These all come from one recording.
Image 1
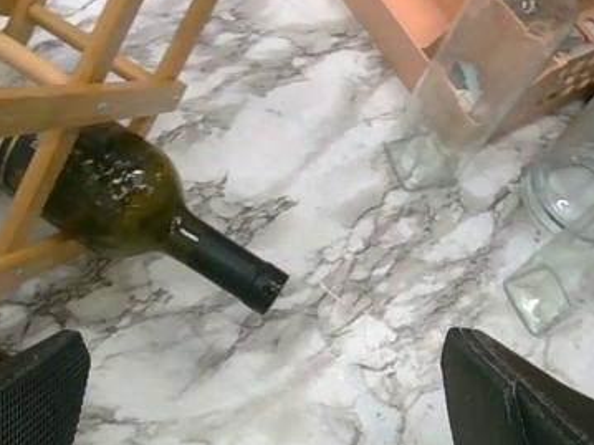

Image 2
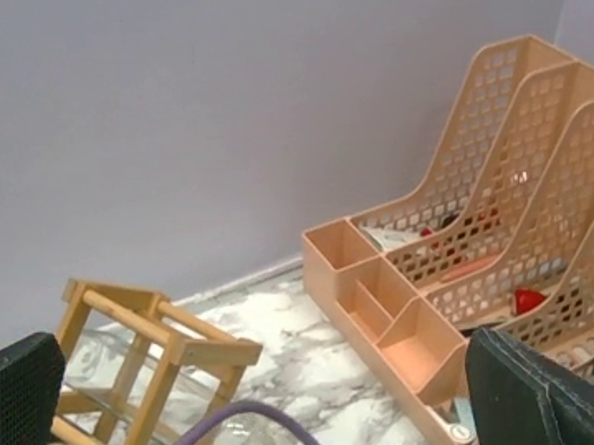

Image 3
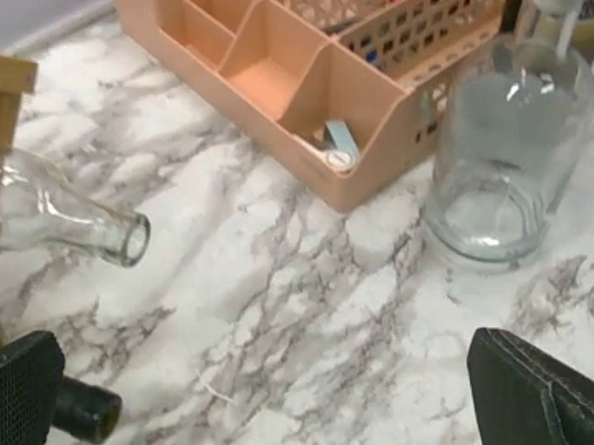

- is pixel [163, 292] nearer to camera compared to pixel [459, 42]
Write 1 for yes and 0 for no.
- 1
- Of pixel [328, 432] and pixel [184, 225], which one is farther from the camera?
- Pixel [184, 225] is deeper.
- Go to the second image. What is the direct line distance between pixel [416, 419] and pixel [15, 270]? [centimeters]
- Best guess: 46.0 centimetres.
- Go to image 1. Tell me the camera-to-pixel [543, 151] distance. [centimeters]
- Estimated at 59.2 centimetres.
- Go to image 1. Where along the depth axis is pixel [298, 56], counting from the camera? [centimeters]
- About 62.1 centimetres.
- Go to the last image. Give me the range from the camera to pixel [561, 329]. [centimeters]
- 49.8 centimetres or so.
